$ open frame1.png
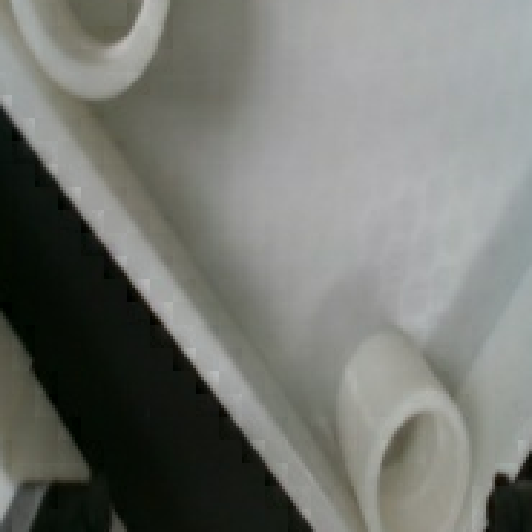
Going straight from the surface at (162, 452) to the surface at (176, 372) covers 1.6 centimeters.
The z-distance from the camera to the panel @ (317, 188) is 13.8 centimeters.
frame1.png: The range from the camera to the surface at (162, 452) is 14.2 centimeters.
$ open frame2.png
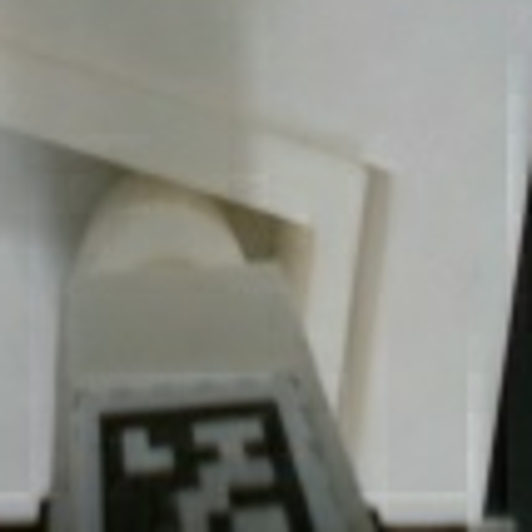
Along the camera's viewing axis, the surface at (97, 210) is 13.0 centimeters out.
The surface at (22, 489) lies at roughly 14.2 centimeters from the camera.
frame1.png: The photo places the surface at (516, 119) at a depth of 14.7 centimeters.
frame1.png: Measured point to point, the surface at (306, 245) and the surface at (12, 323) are 8.5 centimeters apart.
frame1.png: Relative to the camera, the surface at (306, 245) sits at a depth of 14.0 centimeters.
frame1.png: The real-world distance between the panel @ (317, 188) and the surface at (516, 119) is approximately 6.7 centimeters.
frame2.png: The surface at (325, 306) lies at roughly 11.8 centimeters from the camera.
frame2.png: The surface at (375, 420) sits 12.3 centimeters from the camera.
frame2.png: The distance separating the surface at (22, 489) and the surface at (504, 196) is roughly 8.7 centimeters.
